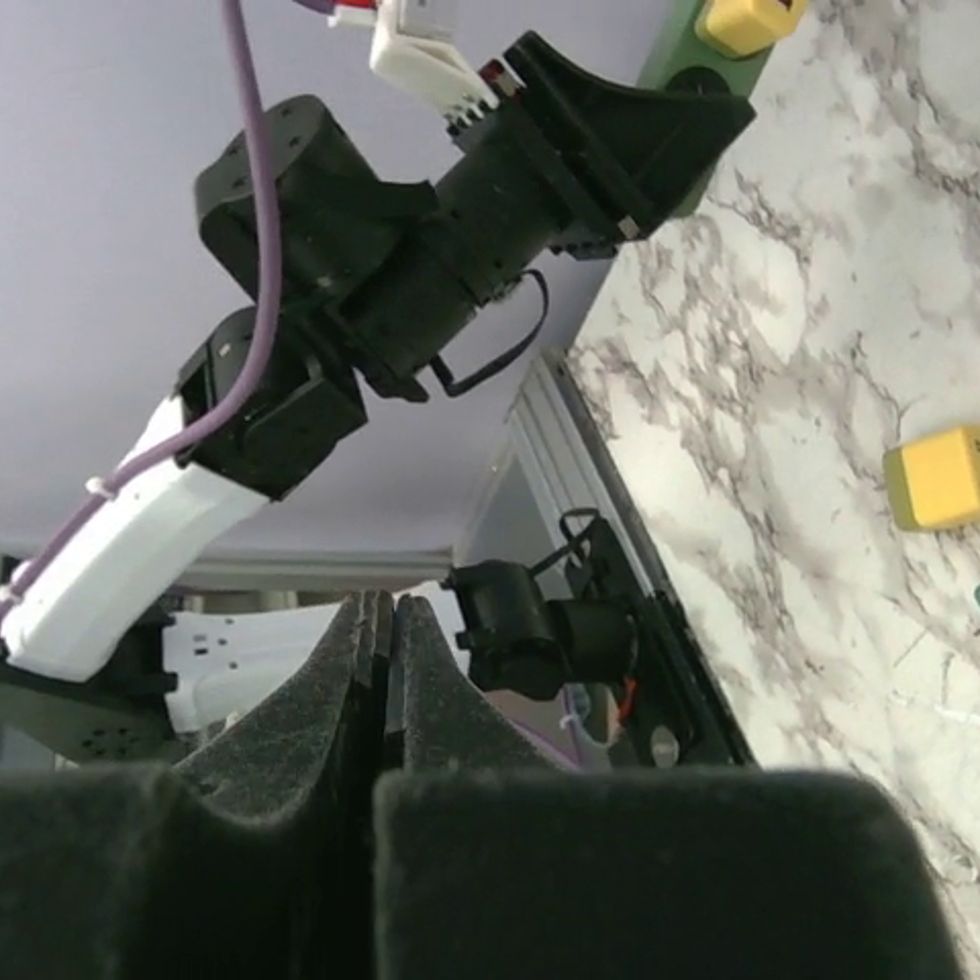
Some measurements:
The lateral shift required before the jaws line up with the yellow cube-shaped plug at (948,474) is 24 centimetres right.
